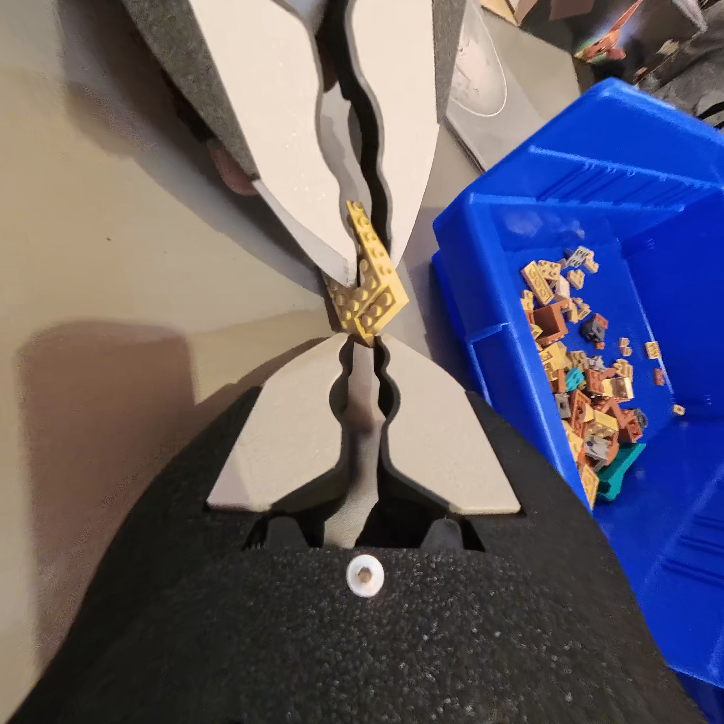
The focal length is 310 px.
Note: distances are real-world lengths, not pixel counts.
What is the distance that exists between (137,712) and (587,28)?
0.556m

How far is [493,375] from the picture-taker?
0.149 meters

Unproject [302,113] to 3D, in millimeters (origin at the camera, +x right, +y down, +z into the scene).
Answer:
(-18, -74, 92)

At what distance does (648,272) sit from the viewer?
0.302m

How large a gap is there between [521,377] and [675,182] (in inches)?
7.82

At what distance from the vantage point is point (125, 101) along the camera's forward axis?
12.9 cm

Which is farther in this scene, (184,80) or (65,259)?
(65,259)

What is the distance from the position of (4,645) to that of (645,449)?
1.239 feet

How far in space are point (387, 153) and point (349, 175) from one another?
0.258ft

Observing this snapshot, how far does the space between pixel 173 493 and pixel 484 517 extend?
0.064m

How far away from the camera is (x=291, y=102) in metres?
0.090

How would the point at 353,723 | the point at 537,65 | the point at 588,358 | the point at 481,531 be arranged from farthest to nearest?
the point at 537,65 → the point at 588,358 → the point at 481,531 → the point at 353,723

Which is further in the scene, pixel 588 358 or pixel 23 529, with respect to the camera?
pixel 588 358

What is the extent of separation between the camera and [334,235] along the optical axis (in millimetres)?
114

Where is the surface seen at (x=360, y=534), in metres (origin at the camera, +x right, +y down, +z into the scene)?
(0.000, 0.077, 0.141)

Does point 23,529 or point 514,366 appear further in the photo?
point 514,366

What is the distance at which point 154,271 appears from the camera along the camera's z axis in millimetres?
123

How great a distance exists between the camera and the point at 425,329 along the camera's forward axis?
0.182 meters

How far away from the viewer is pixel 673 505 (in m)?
0.189

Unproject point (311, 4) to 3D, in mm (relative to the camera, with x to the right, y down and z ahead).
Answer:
(-16, -113, 97)

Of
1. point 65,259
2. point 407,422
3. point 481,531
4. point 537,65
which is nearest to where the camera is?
point 481,531

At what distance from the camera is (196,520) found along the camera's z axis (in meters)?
0.061

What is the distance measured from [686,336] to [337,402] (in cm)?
37.0
